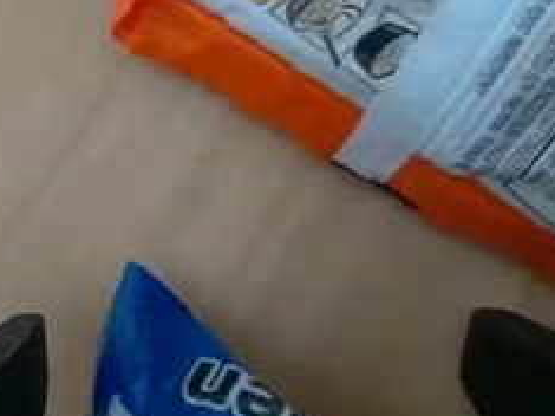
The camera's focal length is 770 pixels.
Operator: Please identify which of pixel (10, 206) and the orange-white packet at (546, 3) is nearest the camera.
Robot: the orange-white packet at (546, 3)
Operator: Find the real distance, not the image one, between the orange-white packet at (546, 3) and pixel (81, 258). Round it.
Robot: 7 centimeters
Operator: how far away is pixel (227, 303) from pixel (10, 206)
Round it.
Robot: 4 centimeters
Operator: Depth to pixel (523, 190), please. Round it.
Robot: 9 centimeters
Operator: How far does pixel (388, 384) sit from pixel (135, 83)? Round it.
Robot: 6 centimeters
